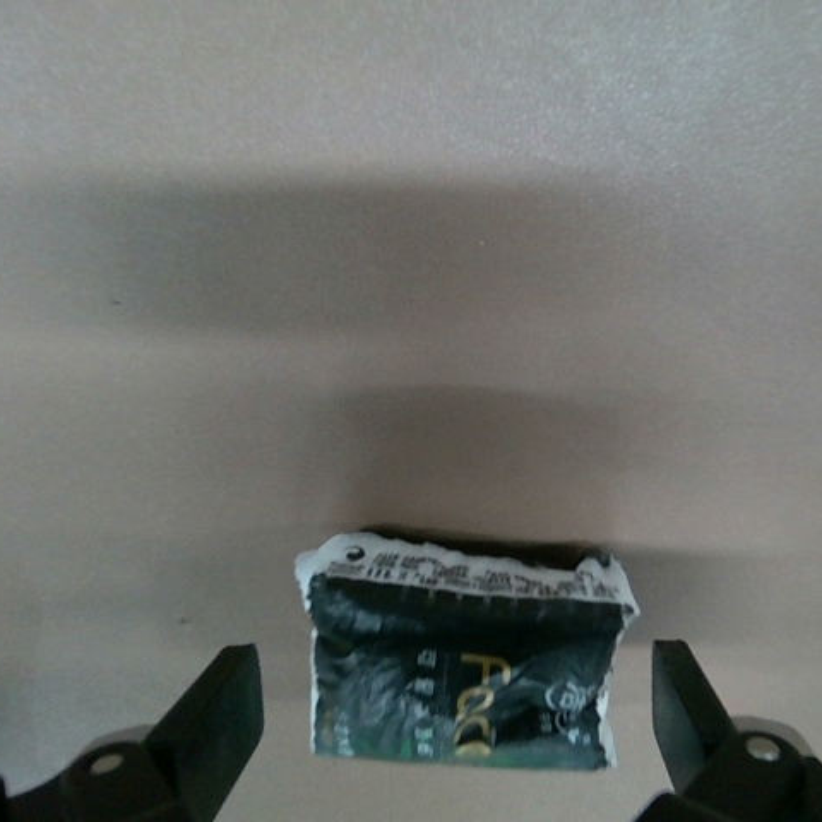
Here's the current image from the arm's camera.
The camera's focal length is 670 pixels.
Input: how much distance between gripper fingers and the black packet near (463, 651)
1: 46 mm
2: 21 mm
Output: 2
